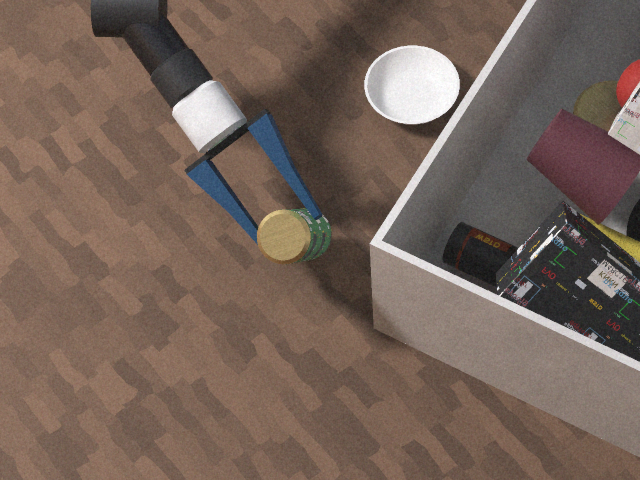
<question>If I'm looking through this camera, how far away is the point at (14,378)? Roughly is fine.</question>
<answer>Roughly 2.1 meters.</answer>
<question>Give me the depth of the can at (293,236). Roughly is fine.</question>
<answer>That's 2.0 meters.</answer>
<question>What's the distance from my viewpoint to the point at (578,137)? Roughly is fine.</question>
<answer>Looks like 2.0 meters.</answer>
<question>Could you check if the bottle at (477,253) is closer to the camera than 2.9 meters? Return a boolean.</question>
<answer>True</answer>
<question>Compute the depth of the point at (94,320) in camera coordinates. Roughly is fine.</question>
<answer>I'd estimate 2.1 meters.</answer>
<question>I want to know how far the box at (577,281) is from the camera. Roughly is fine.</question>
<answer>2.0 meters.</answer>
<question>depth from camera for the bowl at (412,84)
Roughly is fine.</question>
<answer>Close to 2.3 meters.</answer>
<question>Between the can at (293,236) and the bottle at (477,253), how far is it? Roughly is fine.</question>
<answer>Roughly 0.2 meters.</answer>
